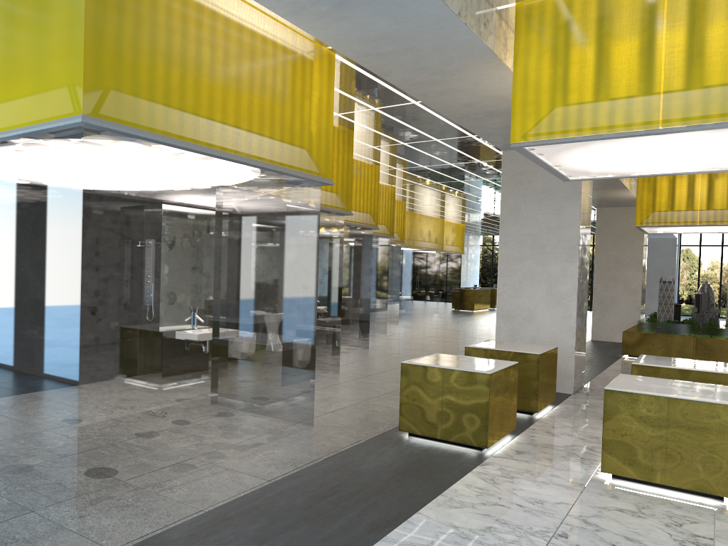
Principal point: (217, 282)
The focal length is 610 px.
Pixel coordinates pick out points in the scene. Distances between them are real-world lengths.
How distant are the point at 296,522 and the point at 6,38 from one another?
19.7 feet

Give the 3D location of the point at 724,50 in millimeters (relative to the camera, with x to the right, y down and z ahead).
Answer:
(5301, -2421, 6327)

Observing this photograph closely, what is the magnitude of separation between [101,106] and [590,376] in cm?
1485

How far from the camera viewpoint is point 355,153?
1769cm

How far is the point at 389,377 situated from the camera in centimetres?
1439

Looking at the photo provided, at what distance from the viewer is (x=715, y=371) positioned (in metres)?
9.16

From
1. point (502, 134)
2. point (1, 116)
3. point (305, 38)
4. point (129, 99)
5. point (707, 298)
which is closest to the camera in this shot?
point (129, 99)

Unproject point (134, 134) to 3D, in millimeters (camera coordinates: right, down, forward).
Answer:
(-855, -1546, 6328)

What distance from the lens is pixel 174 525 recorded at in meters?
5.86

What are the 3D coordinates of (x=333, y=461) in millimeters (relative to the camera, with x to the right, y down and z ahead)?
(1533, 2352, 7982)

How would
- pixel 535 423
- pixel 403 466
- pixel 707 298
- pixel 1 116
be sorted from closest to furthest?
pixel 1 116
pixel 403 466
pixel 535 423
pixel 707 298

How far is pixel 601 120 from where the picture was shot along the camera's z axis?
7027 millimetres

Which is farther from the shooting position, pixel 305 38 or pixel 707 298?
pixel 707 298

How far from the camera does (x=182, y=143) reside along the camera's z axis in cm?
690

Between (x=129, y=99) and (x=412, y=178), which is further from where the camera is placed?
(x=412, y=178)

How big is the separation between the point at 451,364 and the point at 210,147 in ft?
16.1

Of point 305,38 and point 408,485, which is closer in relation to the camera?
point 408,485

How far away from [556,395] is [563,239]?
335 centimetres

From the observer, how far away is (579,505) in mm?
6685

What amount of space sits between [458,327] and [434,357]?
67.1ft

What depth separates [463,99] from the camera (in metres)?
9.90

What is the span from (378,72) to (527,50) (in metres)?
1.94

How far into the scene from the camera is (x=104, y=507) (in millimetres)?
6212
